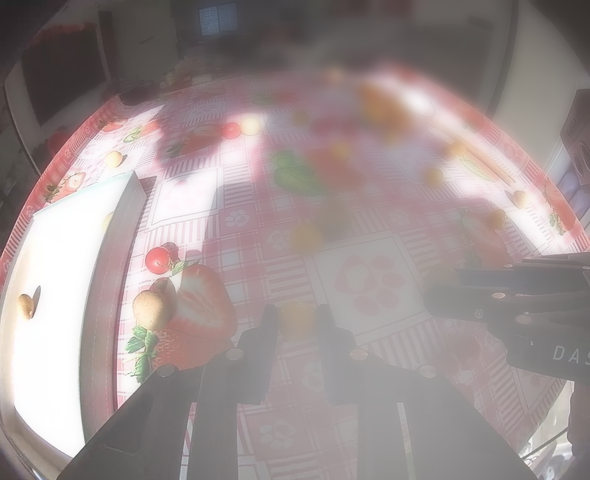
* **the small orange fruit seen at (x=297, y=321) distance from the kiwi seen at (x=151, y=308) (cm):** 8.3
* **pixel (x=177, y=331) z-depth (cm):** 12.0
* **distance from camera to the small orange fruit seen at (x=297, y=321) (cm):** 11.2
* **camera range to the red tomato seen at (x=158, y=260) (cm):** 13.2
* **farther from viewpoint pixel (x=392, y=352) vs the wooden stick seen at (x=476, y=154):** wooden stick seen at (x=476, y=154)
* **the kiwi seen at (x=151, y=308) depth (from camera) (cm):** 10.8
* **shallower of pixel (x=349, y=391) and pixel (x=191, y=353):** pixel (x=349, y=391)
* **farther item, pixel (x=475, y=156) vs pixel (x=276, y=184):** pixel (x=475, y=156)
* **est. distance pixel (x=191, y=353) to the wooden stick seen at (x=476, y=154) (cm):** 42.3
